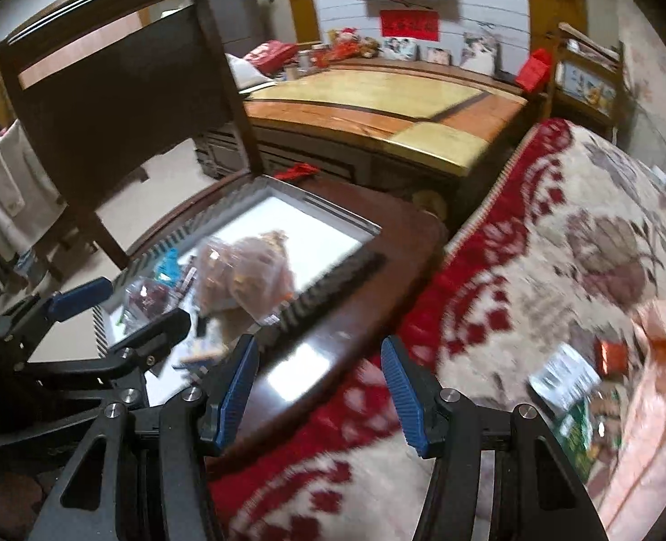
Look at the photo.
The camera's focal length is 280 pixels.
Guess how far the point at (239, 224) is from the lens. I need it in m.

Roughly 0.385 metres

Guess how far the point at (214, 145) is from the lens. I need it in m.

Roughly 1.126 metres

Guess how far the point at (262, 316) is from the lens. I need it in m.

Roughly 0.227 metres

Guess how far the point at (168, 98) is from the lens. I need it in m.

Roughly 0.325 metres

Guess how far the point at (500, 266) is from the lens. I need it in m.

Roughly 0.294 metres

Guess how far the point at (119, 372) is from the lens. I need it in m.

Roughly 0.082 metres

